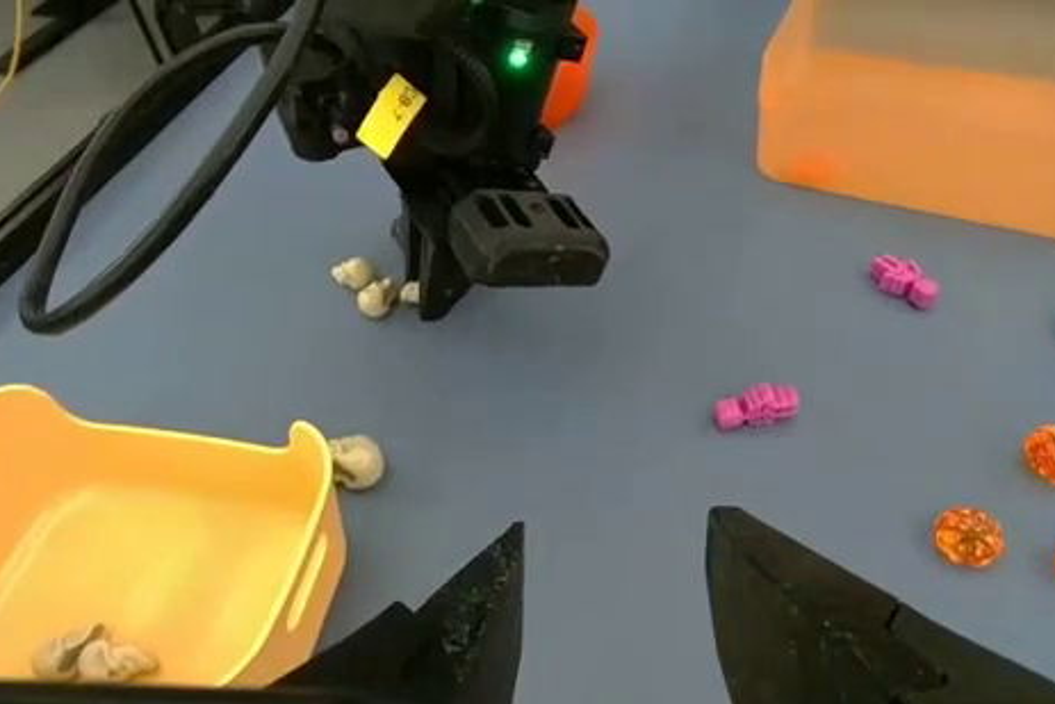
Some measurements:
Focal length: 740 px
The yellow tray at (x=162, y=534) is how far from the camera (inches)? Approximately 11.7 inches.
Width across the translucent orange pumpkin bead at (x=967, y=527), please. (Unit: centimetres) I'd estimate 2.4 centimetres.
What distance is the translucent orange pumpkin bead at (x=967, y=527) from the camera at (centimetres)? It's about 27.8 centimetres away.
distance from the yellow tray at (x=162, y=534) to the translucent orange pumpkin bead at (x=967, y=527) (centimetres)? 31.5 centimetres
